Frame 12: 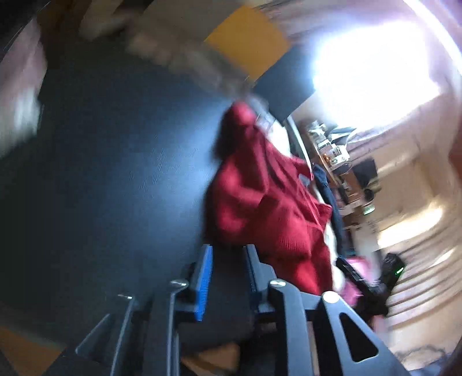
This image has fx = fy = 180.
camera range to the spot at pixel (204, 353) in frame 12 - 14.3 centimetres
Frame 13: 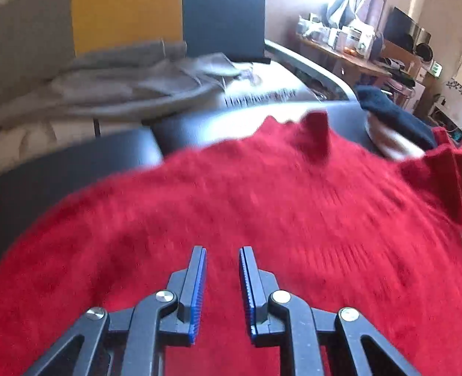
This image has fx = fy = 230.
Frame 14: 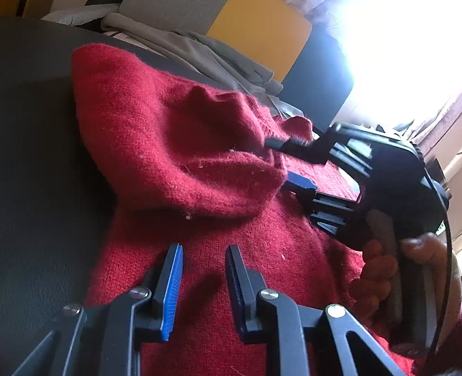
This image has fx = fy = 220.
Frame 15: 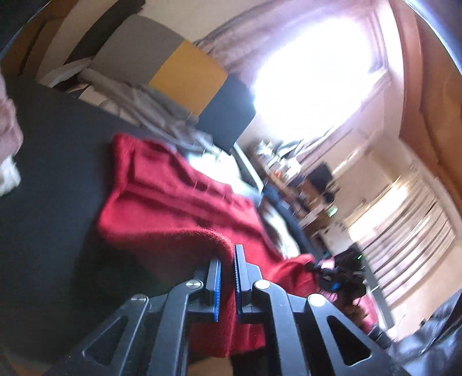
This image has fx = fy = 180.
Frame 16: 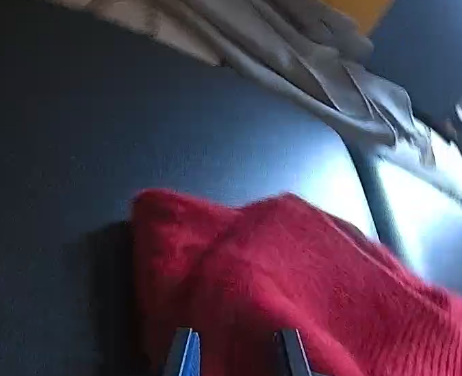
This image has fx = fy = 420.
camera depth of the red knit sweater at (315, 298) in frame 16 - 19.2 centimetres
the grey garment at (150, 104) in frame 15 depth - 68.2 centimetres
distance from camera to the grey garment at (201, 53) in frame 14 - 62.2 centimetres
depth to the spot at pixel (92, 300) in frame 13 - 13.6 centimetres
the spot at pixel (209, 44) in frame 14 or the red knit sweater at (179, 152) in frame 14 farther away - the spot at pixel (209, 44) in frame 14
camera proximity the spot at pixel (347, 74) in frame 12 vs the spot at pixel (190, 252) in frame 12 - the spot at pixel (190, 252) in frame 12
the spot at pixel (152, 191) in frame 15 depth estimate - 28.8 centimetres
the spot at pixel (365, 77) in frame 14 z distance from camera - 113.6 centimetres
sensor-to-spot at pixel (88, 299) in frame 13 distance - 13.5 centimetres
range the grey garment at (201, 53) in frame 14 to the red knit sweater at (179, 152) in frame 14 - 62.1 centimetres
